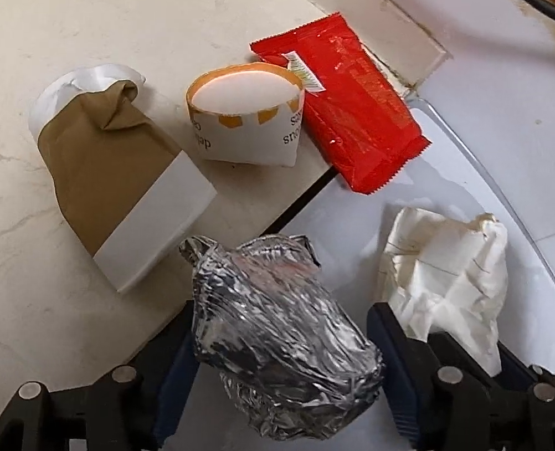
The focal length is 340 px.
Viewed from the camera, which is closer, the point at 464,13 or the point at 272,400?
the point at 272,400

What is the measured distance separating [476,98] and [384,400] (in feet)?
0.614

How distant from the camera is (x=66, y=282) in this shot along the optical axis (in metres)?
0.121

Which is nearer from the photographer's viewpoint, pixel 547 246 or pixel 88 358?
pixel 88 358

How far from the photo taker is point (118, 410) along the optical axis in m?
0.063

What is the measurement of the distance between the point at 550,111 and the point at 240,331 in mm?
207

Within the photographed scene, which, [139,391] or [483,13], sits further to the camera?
[483,13]

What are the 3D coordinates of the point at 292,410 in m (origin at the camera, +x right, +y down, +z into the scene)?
(0.004, 0.053, 0.088)

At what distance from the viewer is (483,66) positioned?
0.165 meters

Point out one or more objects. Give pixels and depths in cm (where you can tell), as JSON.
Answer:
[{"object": "white paper cup", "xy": [243, 118], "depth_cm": 11.8}, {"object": "red wrapper", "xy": [348, 112], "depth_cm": 16.3}, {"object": "brown-and-white paper bag", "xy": [121, 179]}, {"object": "crumpled foil wad", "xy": [282, 339], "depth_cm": 9.3}]

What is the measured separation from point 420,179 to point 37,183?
0.204m

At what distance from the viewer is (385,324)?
103mm

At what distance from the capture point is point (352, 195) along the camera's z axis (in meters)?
0.171

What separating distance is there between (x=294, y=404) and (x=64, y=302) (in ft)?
0.324

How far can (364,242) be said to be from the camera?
16.6cm

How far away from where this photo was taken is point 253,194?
0.155 m

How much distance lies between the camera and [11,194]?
12.2 cm

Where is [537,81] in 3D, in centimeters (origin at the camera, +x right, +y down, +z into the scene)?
(15.1, -8.4, 14.4)
